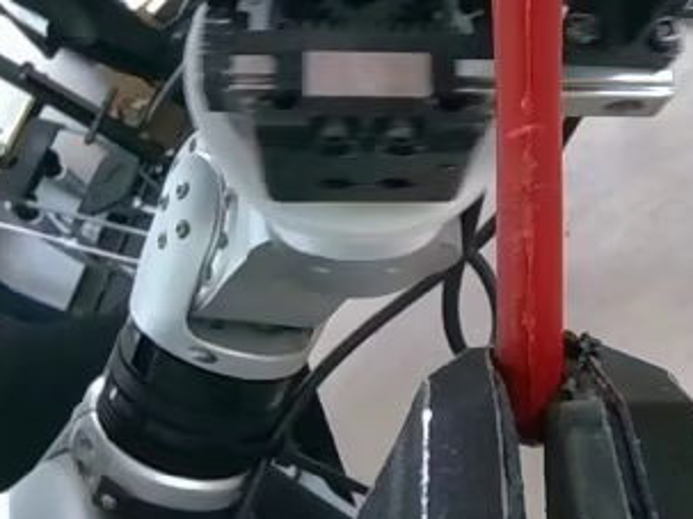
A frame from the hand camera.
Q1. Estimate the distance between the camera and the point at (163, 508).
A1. Somewhere near 0.299 m.

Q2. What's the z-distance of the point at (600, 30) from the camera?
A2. Close to 0.129 m.

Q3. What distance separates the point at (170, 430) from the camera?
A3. 0.287 m or so.

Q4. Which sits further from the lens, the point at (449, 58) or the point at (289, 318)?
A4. It would be the point at (289, 318).

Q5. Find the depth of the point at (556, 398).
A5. Roughly 0.085 m.

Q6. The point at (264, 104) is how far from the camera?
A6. Depth: 0.131 m.

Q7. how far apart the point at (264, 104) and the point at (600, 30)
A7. Just about 0.050 m.

